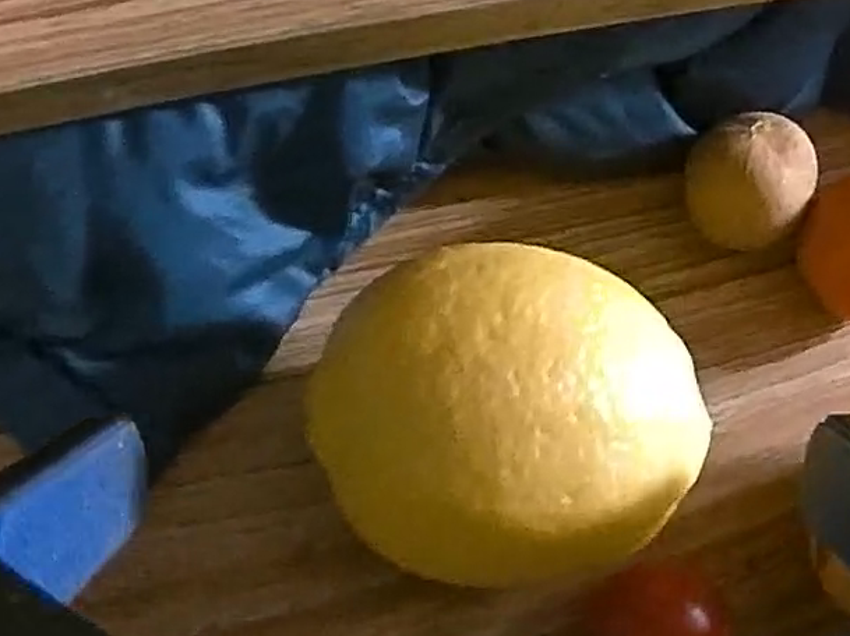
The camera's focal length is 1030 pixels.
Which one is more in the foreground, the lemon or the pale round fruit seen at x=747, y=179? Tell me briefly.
The lemon, by the look of it.
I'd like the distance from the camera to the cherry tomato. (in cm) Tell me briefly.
Around 16 centimeters.
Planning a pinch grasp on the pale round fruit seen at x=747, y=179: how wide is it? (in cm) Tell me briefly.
Roughly 3 centimeters.
